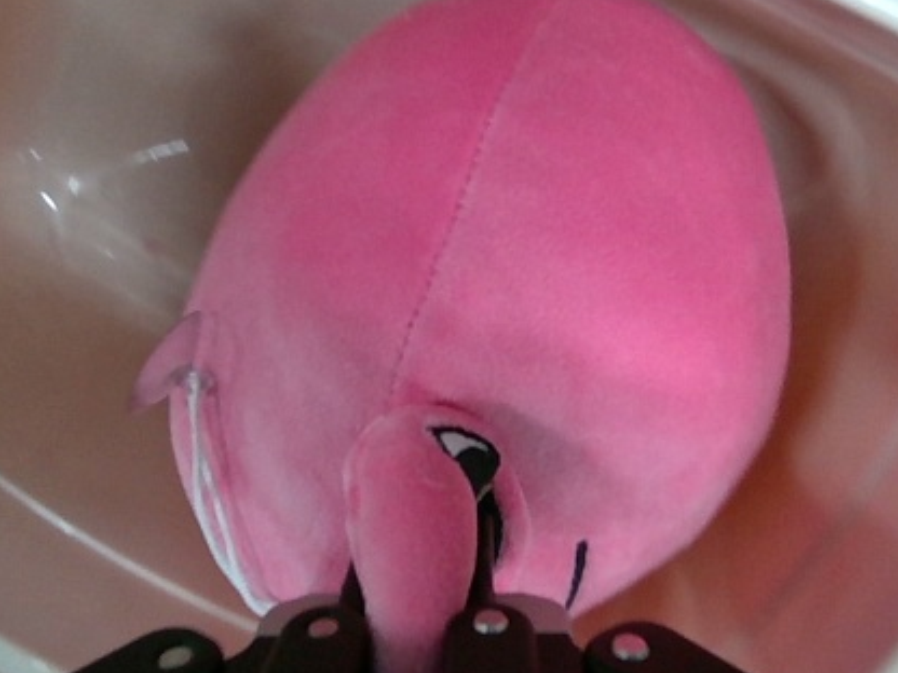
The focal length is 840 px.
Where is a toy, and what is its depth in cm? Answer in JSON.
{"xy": [493, 277], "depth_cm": 16.3}
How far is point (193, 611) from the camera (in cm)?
24.7
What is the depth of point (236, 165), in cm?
30.5
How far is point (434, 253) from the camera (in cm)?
16.4
